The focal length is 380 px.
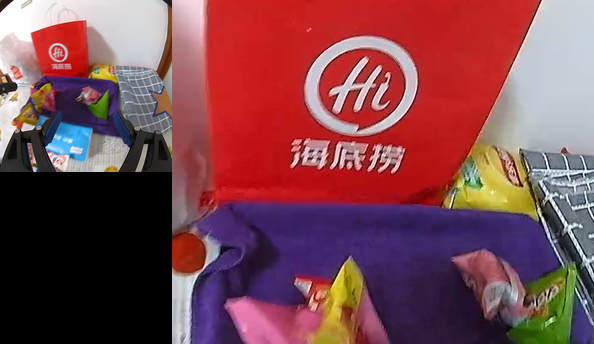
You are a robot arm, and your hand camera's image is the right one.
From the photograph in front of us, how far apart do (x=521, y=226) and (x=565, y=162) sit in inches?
5.85

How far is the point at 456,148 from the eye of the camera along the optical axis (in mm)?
339

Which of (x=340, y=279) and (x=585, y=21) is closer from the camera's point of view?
(x=340, y=279)

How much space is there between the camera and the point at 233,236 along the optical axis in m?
0.283

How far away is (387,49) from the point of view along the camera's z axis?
0.263m

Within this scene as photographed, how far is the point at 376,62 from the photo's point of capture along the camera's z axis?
269mm

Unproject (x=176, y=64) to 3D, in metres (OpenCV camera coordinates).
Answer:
(-0.189, -0.111, 0.313)

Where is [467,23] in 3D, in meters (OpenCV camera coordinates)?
(0.063, -0.110, 0.259)

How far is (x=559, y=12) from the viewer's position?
15.73 inches

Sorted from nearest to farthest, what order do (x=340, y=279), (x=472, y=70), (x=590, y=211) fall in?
(x=340, y=279)
(x=472, y=70)
(x=590, y=211)

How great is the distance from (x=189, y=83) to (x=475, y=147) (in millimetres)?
330

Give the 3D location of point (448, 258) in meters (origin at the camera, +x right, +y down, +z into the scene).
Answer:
(0.066, 0.083, 0.367)

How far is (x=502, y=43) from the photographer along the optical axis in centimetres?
27.4

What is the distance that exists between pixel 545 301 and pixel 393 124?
0.670ft

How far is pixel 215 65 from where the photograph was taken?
0.236 m

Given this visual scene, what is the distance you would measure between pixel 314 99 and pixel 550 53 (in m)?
0.324

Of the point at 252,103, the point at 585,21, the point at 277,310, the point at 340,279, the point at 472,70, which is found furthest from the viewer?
the point at 585,21

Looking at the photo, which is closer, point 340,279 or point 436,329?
point 340,279

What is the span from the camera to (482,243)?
0.389 metres

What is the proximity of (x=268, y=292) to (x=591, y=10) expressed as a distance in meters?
0.495

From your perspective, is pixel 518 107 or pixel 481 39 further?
pixel 518 107

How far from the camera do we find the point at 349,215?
34.9 cm

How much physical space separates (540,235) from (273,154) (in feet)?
0.959
